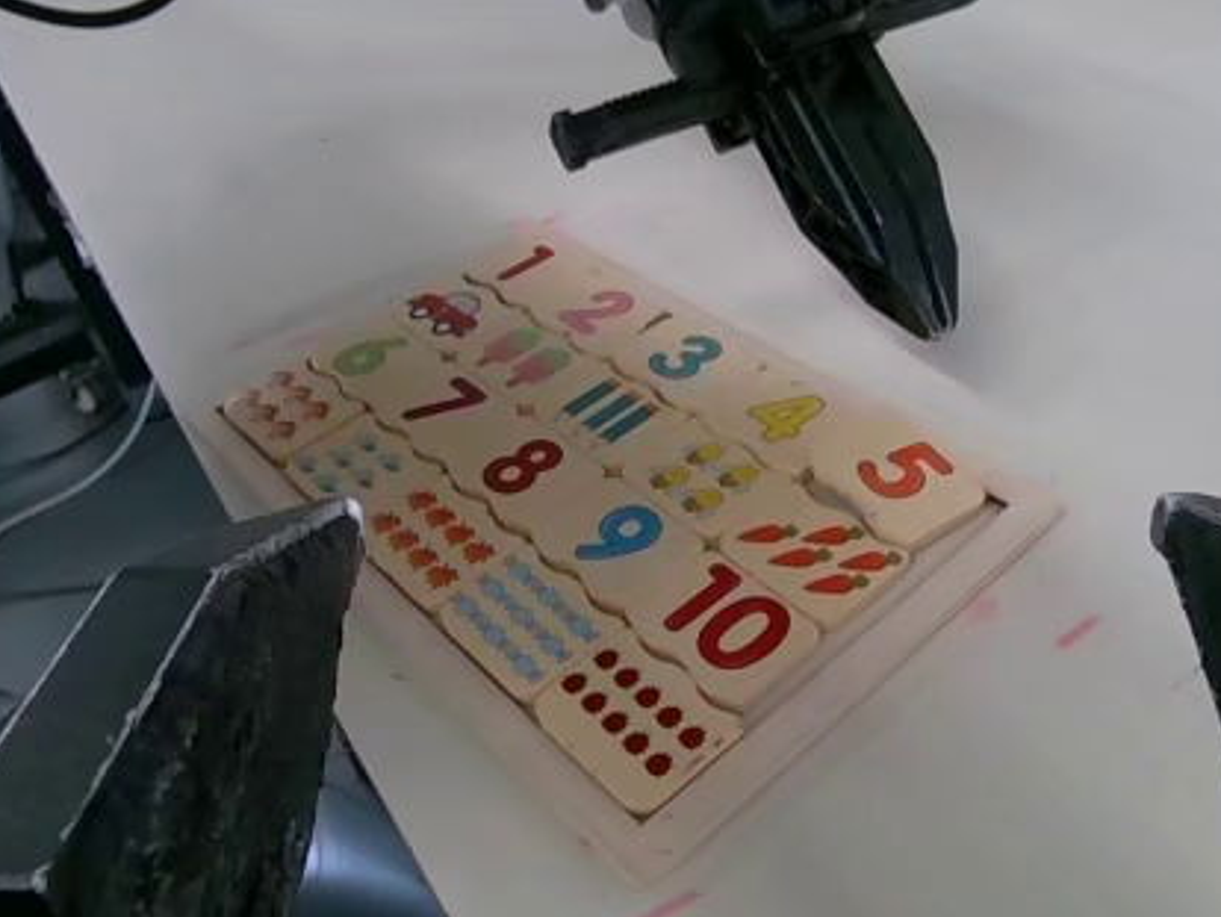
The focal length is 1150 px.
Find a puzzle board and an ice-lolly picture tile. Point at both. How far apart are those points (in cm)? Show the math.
Puzzle board: at (659, 544), depth ≈ 26.5 cm
Ice-lolly picture tile: at (626, 712), depth ≈ 23.3 cm
Gap across the image ≈ 3.3 cm
Depth gap = 26.5 - 23.3 = 3.2 cm
Straight-line distance = √(gap across the image² + depth gap²) = √(3.3² + 3.2²) = 4.6 cm
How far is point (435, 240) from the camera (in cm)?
38.4
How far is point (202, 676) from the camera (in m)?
0.072
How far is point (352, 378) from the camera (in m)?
0.328
